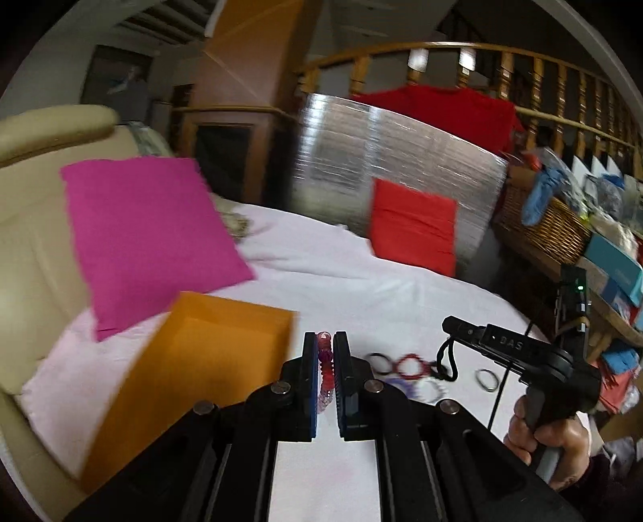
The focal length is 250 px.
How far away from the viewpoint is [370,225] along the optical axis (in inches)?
38.82

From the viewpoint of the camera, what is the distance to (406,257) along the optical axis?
92.3 centimetres

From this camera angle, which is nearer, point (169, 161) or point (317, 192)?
point (169, 161)

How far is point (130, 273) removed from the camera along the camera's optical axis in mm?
329

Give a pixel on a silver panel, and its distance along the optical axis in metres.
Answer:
(386, 160), 0.994 metres

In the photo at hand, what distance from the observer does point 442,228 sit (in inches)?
38.52

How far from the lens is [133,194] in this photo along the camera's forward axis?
35.9 centimetres

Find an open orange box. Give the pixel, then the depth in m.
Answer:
(225, 341), 0.376 m

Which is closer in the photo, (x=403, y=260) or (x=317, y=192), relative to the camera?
(x=403, y=260)

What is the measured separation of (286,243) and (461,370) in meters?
0.55

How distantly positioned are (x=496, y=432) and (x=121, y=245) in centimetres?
72.5

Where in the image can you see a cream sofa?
[36,225]

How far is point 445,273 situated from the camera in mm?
950

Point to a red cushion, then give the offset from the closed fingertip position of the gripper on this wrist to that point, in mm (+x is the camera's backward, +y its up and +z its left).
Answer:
(414, 225), offset (-833, 246, -388)

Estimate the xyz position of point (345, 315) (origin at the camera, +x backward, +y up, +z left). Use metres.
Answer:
(-0.516, -0.084, -0.050)

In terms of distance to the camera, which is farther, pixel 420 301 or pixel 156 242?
pixel 420 301

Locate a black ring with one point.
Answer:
(379, 361)

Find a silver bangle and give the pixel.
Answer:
(487, 379)

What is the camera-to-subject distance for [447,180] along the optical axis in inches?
38.77

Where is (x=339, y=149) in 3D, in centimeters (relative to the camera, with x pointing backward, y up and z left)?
(-99.9, 56.2, -8.2)

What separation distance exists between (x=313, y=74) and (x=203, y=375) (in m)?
1.24

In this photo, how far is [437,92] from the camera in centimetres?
79.7

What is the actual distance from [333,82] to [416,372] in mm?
1242
